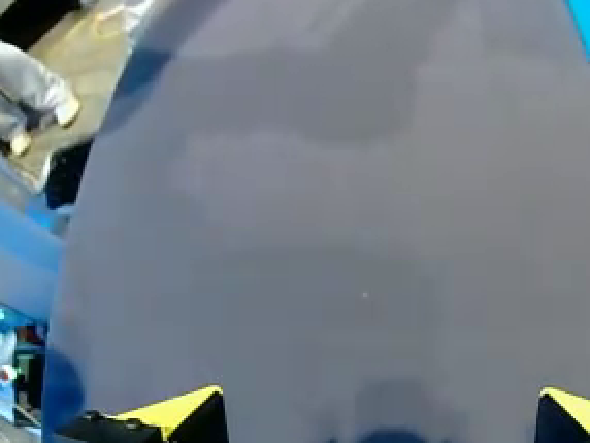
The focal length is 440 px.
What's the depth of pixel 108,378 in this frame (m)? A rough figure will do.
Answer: I'd estimate 0.40 m.
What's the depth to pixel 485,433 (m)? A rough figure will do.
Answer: Close to 0.31 m.
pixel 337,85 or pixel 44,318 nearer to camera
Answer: Pretty sure it's pixel 337,85.
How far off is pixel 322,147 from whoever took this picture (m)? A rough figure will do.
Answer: It's roughly 0.45 m from the lens.
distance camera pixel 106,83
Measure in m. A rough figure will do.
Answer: Roughly 1.77 m from the viewpoint.
